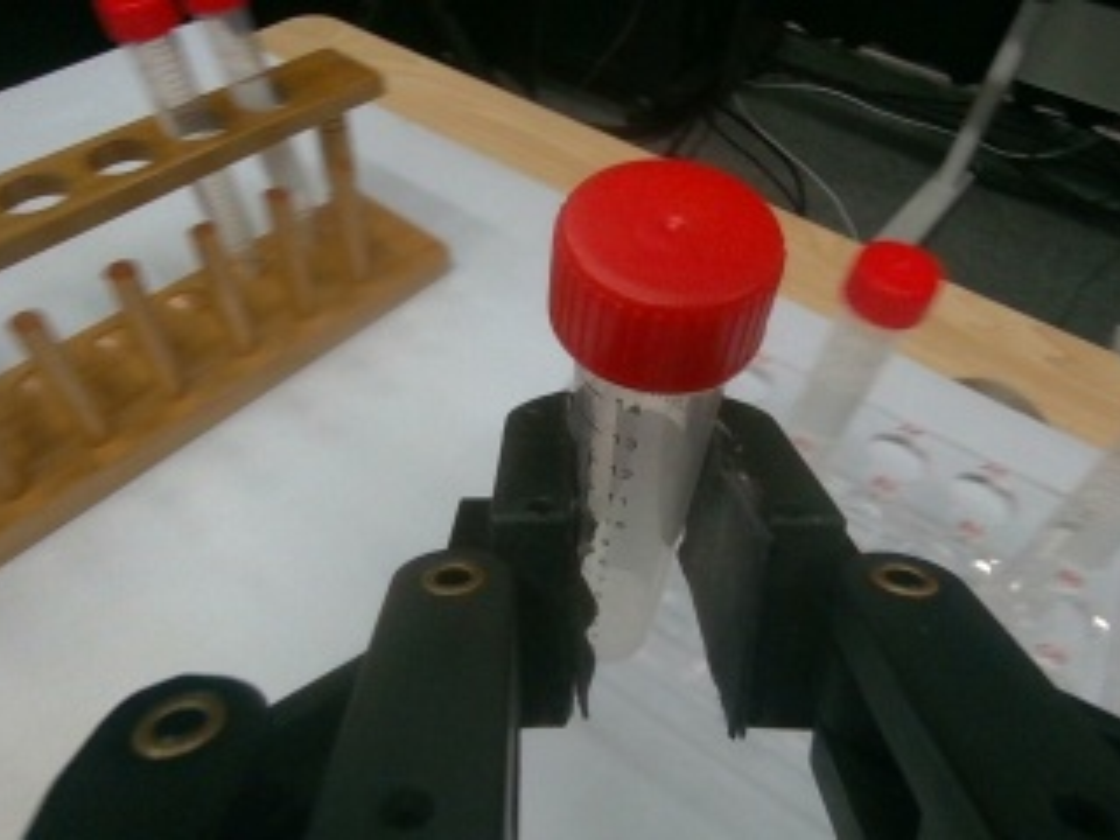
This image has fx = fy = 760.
Q: Is the red screw cap seen at (890, 285) less wide than 4.5 cm?
1: Yes
2: No
A: 1
Q: Which lateral direction should the red screw cap seen at (890, 285) be displaced in so that it is horizontally centred in the frame, the camera remaining stationary?
1: right
2: left
A: 2
